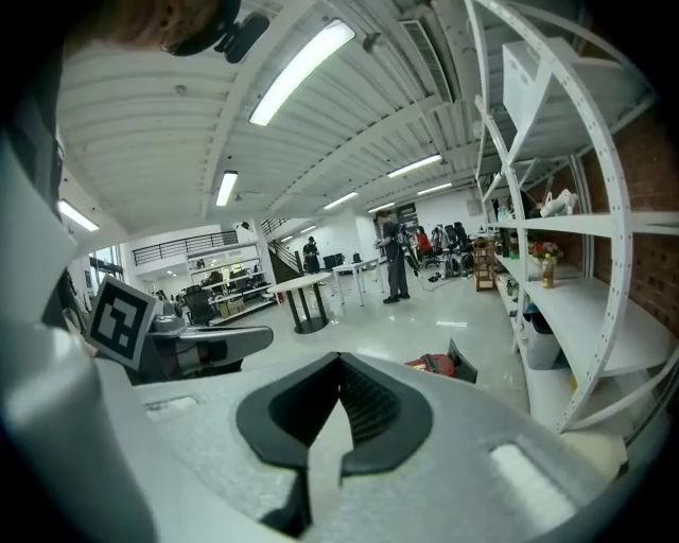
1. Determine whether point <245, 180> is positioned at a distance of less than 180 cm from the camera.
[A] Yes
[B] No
B
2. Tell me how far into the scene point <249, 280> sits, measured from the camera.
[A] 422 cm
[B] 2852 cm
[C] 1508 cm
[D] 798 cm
A
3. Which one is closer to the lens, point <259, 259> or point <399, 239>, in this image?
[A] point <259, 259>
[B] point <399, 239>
B
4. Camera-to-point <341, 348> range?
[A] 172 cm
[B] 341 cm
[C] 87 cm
A
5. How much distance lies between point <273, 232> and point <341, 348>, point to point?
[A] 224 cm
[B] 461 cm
B
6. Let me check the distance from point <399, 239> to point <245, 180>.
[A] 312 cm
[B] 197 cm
A
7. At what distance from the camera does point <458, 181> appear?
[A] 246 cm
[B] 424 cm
B
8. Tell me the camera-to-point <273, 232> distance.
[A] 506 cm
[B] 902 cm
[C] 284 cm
A
